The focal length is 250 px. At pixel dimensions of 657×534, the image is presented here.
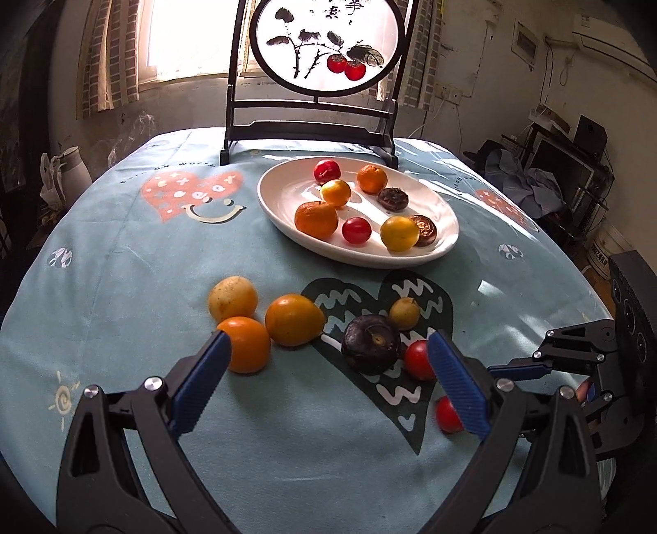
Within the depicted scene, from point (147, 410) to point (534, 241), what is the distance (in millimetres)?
539

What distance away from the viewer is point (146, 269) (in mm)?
196

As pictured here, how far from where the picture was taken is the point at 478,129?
3.736ft

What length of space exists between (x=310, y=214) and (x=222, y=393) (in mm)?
175

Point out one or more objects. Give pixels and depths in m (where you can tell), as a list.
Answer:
- round painted screen (325, 45): 0.358 m
- light blue printed cloth (123, 288): 0.174 m
- white oval plate (288, 206): 0.305 m
- pale yellow fruit (233, 298): 0.164 m
- dark wrinkled fruit (372, 343): 0.164 m
- white jug (74, 169)

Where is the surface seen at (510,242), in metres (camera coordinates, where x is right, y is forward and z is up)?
(0.291, 0.328, 0.029)

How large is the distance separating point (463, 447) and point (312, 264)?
0.21m

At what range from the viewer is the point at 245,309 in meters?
0.17

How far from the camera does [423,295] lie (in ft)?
0.75

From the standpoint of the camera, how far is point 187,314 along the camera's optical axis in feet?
0.58

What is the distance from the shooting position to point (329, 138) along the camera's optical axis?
49.6 cm

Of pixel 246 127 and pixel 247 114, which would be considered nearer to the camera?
pixel 246 127

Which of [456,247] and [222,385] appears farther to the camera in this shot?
[456,247]

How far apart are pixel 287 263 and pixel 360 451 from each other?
0.17 metres

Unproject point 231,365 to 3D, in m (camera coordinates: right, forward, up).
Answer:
(-0.061, 0.139, -0.066)

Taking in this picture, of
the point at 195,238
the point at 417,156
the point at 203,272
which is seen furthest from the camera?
the point at 417,156

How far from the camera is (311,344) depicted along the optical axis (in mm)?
181

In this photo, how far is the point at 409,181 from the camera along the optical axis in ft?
1.25
